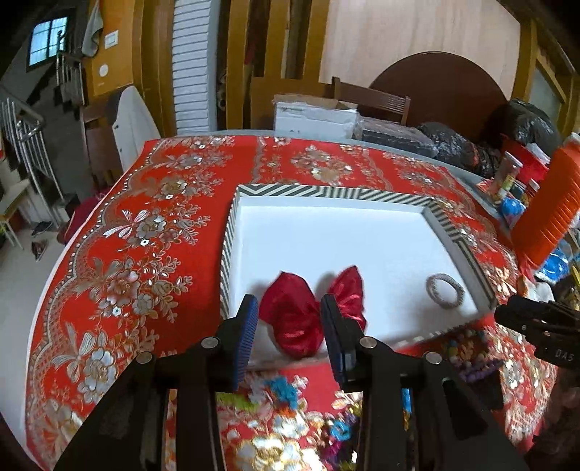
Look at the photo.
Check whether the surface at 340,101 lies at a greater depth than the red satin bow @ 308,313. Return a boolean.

true

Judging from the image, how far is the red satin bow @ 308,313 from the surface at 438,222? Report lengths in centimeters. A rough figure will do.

29

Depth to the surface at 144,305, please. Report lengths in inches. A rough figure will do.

8

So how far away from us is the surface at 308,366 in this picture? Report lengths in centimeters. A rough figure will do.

17

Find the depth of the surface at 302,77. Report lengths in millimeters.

802

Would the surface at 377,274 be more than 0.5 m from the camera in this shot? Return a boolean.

false

